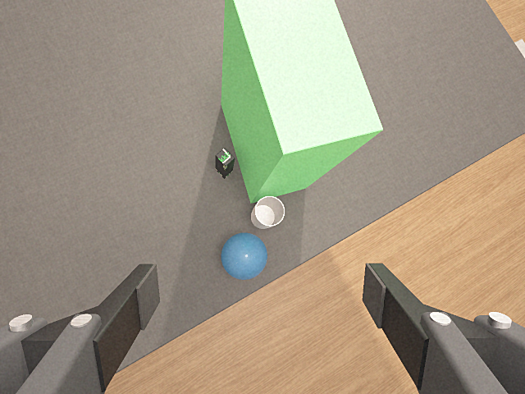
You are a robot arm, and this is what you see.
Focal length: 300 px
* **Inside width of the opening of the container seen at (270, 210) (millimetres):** 39
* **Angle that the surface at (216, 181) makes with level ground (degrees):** 0
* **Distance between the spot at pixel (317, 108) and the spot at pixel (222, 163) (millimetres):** 186
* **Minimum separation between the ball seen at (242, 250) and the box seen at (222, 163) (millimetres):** 91
